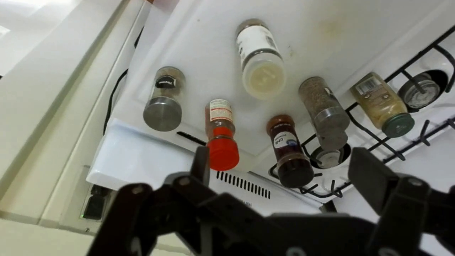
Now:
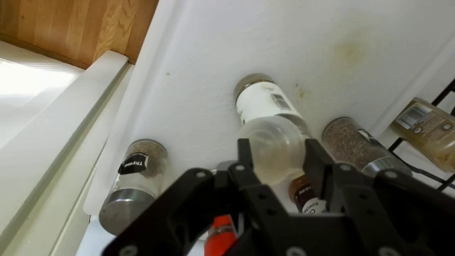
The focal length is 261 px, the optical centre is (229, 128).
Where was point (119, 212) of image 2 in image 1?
[157, 110]
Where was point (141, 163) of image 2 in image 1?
[171, 83]
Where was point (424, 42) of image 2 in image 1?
[385, 32]
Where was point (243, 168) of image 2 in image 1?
on the gripper
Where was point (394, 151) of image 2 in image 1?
[350, 111]
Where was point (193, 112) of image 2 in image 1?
[210, 52]
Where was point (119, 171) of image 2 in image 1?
[155, 85]
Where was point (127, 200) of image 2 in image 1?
[163, 103]
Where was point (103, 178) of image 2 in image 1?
[133, 91]
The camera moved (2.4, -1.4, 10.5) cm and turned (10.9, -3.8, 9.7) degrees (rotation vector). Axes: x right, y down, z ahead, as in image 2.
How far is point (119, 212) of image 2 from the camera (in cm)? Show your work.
In image 1: (157, 110)
Lens distortion: small
Without the rotation = (157, 110) rotated by (-10.9, 3.8, -9.7) degrees = (177, 170)
Parallax in x = 177 - 119 = 58 px
Pixels from centre = 177 - 229 = -52 px
Depth = (focal length × move right - pixels from centre × move ahead) / parallax = (261 × 2.4 - (-52) × 10.5) / 58 = (626.4 - (-546)) / 58 = 1172.4 / 58 = 20.2 cm
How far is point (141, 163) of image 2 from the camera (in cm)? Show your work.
In image 1: (171, 83)
Lens distortion: small
Without the rotation = (171, 83) rotated by (-10.9, 3.8, -9.7) degrees = (187, 142)
Parallax in x = 187 - 141 = 46 px
Pixels from centre = 187 - 229 = -42 px
Depth = (focal length × move right - pixels from centre × move ahead) / parallax = (261 × 2.4 - (-42) × 10.5) / 46 = (626.4 - (-441)) / 46 = 1067.4 / 46 = 23.2 cm
